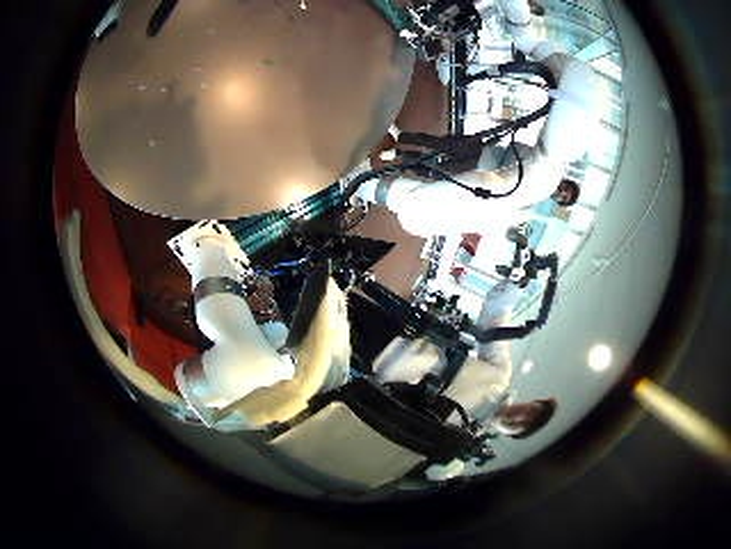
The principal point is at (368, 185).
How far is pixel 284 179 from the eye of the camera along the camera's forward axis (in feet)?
1.027

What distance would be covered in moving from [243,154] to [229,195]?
74 mm

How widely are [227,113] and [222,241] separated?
0.262 metres

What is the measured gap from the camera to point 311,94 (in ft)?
0.993

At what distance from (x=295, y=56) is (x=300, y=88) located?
62 mm

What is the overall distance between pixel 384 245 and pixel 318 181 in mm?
268

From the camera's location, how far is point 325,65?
300mm

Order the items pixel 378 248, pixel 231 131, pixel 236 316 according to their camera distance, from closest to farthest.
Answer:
pixel 236 316
pixel 231 131
pixel 378 248

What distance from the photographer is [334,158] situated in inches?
15.27

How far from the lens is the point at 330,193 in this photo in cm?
49.7

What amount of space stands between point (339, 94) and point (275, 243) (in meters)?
0.396

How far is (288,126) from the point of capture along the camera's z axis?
11.45 inches

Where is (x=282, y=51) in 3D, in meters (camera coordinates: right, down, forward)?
(-0.150, -0.234, 0.231)

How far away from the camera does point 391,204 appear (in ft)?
1.378

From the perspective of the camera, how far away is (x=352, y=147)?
418mm

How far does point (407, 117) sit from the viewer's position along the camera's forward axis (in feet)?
6.061

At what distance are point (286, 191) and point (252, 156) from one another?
0.312ft

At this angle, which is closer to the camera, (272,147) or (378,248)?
(272,147)

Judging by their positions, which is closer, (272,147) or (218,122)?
(218,122)

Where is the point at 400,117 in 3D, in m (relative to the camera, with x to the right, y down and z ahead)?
(0.349, -0.725, 1.754)

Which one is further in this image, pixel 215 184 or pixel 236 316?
pixel 215 184

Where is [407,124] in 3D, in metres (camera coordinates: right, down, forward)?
(0.451, -0.698, 1.883)

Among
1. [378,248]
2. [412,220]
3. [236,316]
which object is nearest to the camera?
[236,316]
